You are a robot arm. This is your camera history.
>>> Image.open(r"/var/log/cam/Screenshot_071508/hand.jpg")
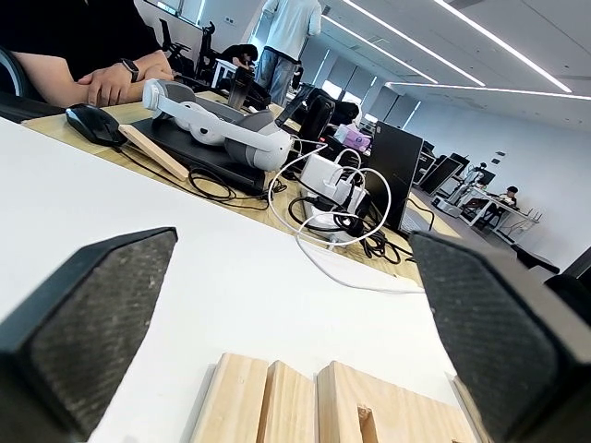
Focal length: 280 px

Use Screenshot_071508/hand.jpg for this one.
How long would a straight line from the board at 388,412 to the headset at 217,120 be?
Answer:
Going straight from the board at 388,412 to the headset at 217,120 covers 51.3 centimeters.
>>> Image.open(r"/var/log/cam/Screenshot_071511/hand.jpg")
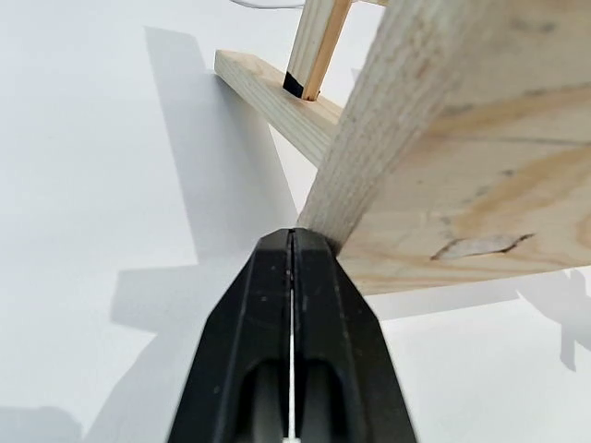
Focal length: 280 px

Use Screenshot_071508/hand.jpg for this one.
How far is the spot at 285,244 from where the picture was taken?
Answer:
The depth of the spot at 285,244 is 44.8 centimeters.
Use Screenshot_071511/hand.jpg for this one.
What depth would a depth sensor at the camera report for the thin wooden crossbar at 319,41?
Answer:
The distance from the camera to the thin wooden crossbar at 319,41 is 14.7 centimeters.
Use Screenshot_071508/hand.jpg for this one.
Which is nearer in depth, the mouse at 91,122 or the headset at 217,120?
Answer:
Out of the mouse at 91,122 and the headset at 217,120, closest to the camera is the mouse.
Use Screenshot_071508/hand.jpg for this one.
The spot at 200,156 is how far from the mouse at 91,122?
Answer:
The distance from the mouse at 91,122 to the spot at 200,156 is 17.3 centimeters.
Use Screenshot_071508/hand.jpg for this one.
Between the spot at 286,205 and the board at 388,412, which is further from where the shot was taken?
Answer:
Of the board at 388,412 and the spot at 286,205, the one sitting further away is the spot at 286,205.
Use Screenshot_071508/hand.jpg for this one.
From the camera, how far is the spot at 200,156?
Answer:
In camera coordinates, the spot at 200,156 has a depth of 53.4 centimeters.
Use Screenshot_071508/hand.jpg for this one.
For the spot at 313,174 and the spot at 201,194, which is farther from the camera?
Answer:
Between the spot at 313,174 and the spot at 201,194, the object deeper in the scene is the spot at 313,174.
